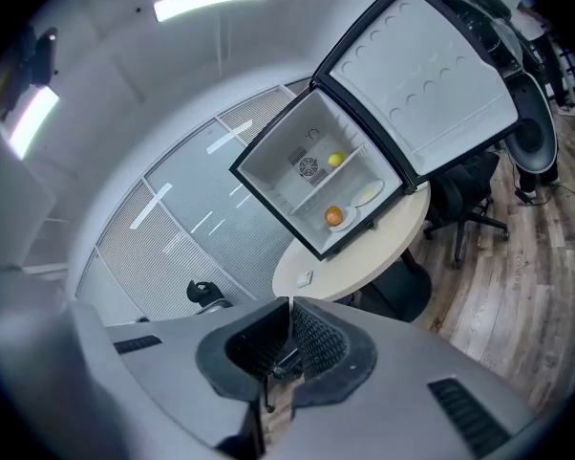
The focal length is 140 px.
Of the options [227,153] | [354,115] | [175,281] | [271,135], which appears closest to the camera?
[354,115]

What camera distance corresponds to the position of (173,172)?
1263mm

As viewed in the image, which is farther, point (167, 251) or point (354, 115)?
point (167, 251)

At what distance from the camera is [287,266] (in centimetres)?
81.2

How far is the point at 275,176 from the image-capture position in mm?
626

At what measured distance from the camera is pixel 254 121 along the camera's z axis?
150.0 centimetres

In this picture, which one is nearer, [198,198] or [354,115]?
[354,115]

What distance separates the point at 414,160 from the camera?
289 mm

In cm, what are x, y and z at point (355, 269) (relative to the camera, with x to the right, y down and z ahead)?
(18.6, 10.7, 36.3)

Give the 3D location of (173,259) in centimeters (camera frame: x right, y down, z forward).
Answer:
(-114.9, 29.8, 122.5)

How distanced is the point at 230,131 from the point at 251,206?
94.6 centimetres

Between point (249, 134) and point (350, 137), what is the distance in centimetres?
147.8

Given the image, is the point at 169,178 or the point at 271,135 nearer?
the point at 271,135

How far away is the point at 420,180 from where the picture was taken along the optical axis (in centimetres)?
31.0

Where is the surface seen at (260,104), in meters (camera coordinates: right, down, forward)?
(-0.364, -1.632, 1.517)

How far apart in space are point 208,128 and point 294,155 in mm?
1506

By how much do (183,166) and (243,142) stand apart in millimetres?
700

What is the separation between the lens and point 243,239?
1.394m

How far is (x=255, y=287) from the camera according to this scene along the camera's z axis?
138.7 centimetres

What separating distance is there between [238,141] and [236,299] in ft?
5.622

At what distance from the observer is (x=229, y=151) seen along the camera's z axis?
55.55 inches

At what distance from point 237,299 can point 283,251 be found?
2.229ft

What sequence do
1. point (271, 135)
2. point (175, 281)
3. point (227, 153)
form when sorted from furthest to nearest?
point (227, 153) > point (175, 281) > point (271, 135)
